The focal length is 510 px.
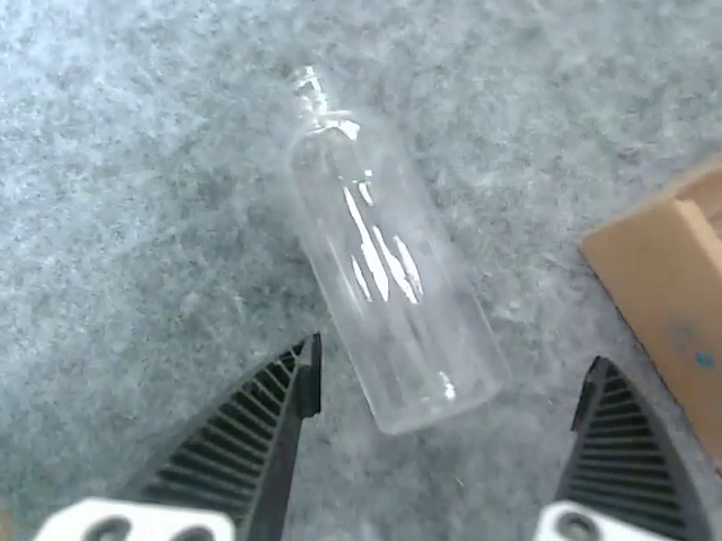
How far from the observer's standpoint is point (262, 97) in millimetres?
188

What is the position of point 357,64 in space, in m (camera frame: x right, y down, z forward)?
(-0.005, -0.079, 0.193)

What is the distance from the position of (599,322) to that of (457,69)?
108mm

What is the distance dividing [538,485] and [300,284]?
10.4 centimetres

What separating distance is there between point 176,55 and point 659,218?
17.1cm

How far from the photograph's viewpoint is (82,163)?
17.9 centimetres

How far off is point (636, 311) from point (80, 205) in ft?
0.63

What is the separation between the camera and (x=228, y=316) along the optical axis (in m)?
0.17

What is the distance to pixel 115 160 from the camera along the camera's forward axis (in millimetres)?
180

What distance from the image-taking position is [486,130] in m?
0.19

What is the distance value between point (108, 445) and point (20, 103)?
124mm

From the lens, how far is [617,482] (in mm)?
84

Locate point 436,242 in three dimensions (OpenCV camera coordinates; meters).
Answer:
(0.023, -0.010, 0.182)

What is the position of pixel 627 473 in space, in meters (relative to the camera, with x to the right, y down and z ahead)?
(0.043, 0.034, 0.086)

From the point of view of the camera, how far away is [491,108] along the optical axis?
7.61 inches

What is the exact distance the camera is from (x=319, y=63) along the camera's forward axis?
192mm

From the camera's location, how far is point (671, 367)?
6.61 inches

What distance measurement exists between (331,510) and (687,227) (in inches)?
5.26
